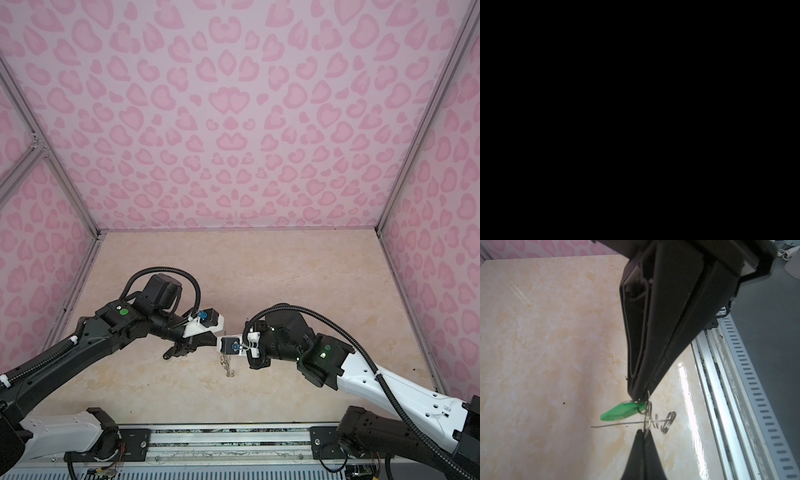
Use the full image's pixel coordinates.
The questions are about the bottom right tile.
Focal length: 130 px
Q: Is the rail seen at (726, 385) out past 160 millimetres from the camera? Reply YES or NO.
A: YES
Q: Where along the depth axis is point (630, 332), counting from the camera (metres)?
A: Roughly 0.097 metres.
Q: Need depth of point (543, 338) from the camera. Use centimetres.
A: Point (543, 338) sits about 36.2 centimetres away.
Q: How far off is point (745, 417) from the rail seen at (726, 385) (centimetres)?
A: Best guess: 6.6 centimetres.
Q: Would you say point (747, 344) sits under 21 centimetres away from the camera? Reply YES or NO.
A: NO
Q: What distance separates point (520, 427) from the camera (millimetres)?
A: Looks like 272 millimetres.
